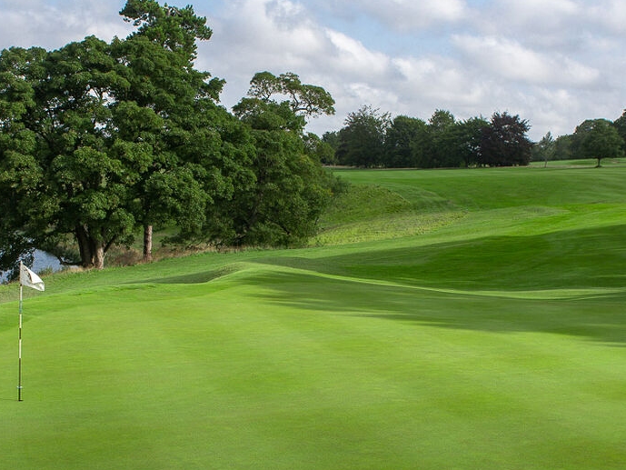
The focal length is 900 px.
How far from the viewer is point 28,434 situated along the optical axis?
26.3 ft

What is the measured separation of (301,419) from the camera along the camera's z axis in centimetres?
865

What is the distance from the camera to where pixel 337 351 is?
12555 mm

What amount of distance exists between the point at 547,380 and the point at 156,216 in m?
29.9

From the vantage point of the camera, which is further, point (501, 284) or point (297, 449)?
point (501, 284)

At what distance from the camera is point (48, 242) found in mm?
43102

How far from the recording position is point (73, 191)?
38348 mm

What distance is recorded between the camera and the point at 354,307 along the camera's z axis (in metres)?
17.9

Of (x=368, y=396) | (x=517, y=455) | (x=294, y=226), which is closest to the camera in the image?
(x=517, y=455)

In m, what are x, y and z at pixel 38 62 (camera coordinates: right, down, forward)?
(-12.18, -7.66, 38.73)

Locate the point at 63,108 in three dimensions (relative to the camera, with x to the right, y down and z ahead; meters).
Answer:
(-11.33, -5.72, 39.64)

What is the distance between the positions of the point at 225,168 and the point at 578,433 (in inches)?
1434

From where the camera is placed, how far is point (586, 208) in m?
57.4

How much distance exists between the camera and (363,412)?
898cm

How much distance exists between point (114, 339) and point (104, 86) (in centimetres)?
2725

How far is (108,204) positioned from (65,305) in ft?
64.0

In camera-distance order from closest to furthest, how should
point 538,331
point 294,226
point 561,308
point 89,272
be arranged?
point 538,331, point 561,308, point 89,272, point 294,226

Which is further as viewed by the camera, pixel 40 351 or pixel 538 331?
pixel 538 331

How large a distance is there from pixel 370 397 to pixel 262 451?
2.33 m

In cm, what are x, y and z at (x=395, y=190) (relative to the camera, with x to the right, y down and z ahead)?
(659, -366, 7441)

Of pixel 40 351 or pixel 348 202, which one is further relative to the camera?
pixel 348 202

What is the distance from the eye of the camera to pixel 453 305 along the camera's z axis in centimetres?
1888

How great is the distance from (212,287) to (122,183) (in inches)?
695
